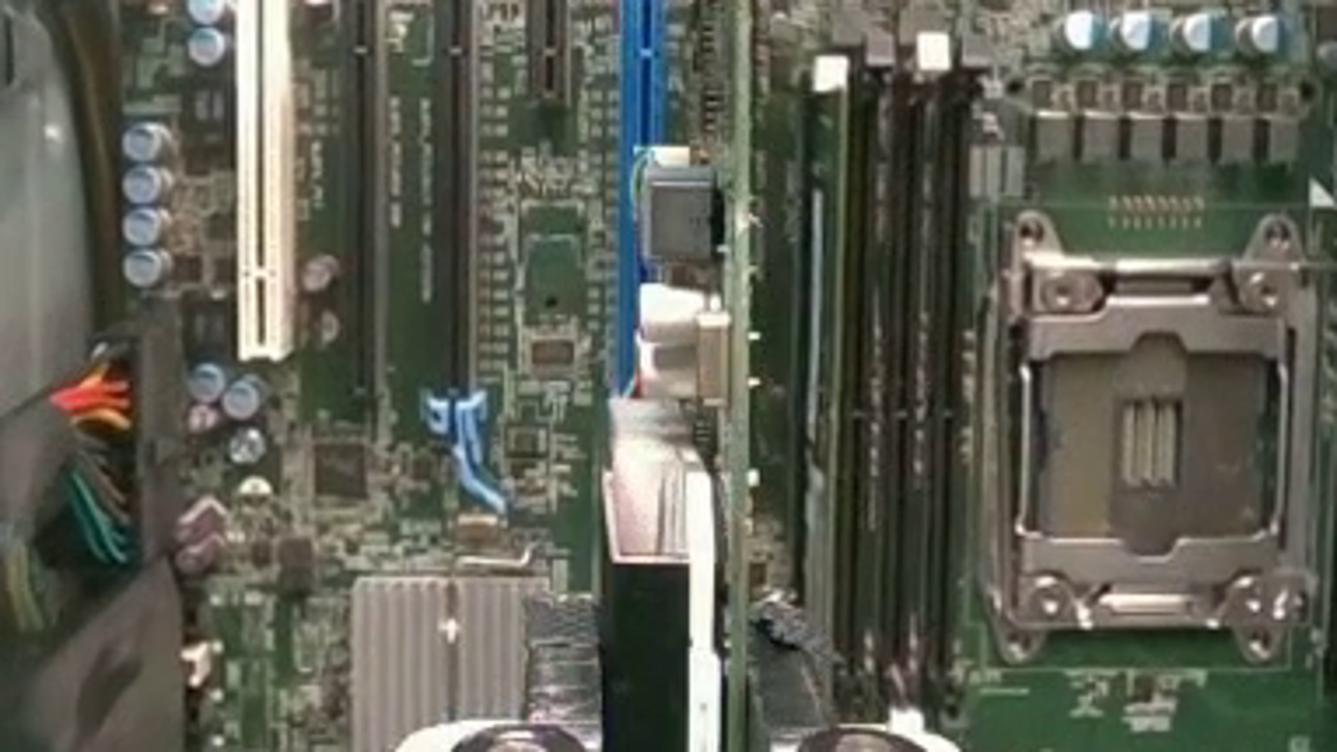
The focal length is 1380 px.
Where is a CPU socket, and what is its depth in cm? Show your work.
Location: (1153, 376)
Opposite edges: (1151, 260), (1151, 627)
Size in pixels = 627 - 260 = 367 px
Real size ≈ 8.4 cm
Distance = focal length × real size / size in pixels = 1380 × 8.4 / 367 = 31.6 cm
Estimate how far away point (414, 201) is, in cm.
30.6
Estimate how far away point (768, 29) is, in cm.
30.5
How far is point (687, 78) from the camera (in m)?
0.306
